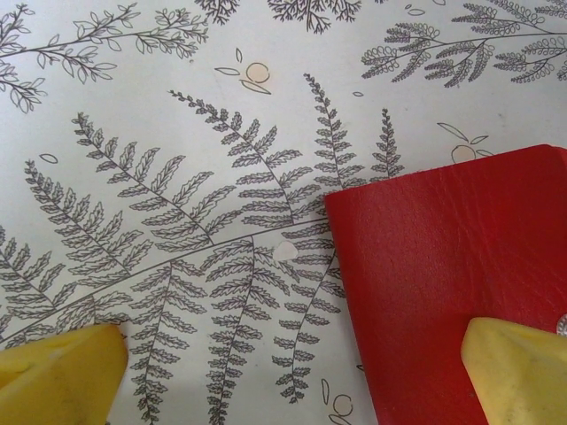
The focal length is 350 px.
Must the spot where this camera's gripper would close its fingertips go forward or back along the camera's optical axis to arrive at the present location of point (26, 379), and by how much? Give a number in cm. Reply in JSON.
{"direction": "back", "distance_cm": 2.9}

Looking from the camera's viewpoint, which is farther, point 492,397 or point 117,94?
point 117,94

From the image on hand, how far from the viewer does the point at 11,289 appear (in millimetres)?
94

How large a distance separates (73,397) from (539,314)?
4.83 inches

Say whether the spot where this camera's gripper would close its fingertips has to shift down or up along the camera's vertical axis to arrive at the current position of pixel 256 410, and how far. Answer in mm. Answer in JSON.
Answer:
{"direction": "down", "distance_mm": 21}

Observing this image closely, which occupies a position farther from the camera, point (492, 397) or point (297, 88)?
point (297, 88)

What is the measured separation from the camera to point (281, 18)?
0.115 m

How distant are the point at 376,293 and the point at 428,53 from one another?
85 millimetres

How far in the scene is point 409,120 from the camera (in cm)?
11.5

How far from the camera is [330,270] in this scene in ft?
0.343

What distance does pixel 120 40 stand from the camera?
0.108 meters

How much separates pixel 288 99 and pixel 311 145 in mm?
17

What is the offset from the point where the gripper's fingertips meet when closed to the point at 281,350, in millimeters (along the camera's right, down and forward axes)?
(-3, 5, 6)

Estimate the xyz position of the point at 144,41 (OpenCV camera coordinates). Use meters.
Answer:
(-0.045, -0.055, 0.109)

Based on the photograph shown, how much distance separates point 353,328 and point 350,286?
0.016 metres

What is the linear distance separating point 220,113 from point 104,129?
1.38 inches

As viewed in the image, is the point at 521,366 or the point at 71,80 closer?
the point at 521,366

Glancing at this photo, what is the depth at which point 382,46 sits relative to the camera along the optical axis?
118 mm

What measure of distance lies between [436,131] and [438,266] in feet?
0.153

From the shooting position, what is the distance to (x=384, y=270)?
9.6 cm

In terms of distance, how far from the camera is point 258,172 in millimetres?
107

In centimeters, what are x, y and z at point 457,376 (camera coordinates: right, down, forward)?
(4.7, 4.5, 9.5)

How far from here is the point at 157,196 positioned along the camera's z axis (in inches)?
4.03

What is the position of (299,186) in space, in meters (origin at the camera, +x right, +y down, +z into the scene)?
(0.004, -0.008, 0.107)

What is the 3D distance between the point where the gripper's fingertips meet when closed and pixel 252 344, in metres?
0.013
